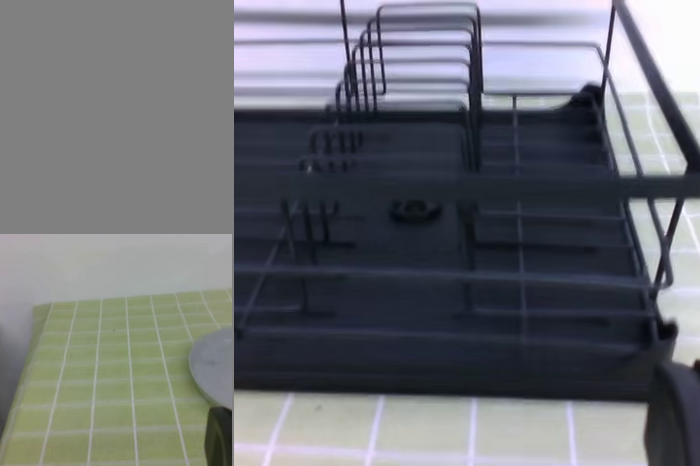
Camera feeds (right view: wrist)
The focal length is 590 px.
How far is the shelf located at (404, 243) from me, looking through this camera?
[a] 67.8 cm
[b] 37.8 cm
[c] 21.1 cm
[b]
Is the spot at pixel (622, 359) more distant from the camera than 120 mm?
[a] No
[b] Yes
[b]
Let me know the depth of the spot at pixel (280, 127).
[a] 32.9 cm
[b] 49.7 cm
[b]
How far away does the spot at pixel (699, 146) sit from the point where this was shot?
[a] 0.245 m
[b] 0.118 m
[a]
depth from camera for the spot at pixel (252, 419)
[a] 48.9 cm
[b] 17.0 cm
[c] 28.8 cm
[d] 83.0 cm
[c]
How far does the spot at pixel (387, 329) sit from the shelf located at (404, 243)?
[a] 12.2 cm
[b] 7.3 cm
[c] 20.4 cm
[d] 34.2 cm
[b]
